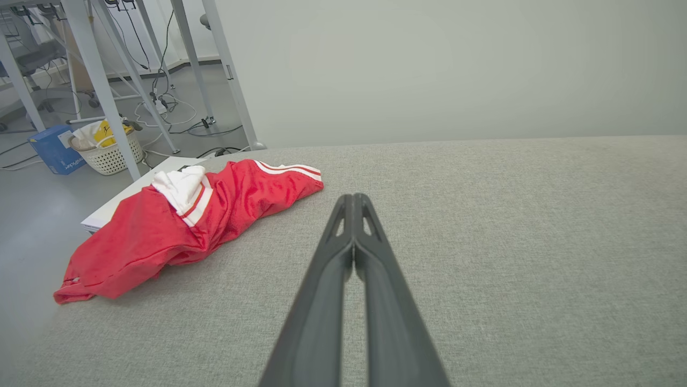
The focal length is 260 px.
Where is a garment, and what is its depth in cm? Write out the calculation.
Position in the image: (189, 213)
Endpoints: (154, 179), (201, 259)
Apparent size = √((201 − 154)² + (259 − 179)²) = 93 px
Real size ≈ 9.4 cm
Depth = focal length × real size / apparent size = 260 × 9.4 / 93 = 26.3 cm
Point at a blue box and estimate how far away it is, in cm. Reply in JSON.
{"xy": [63, 159], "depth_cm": 120.4}
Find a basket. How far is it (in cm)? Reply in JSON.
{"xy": [103, 159], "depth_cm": 115.4}
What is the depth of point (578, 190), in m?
0.31
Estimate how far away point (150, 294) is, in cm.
25.7
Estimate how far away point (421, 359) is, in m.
0.05
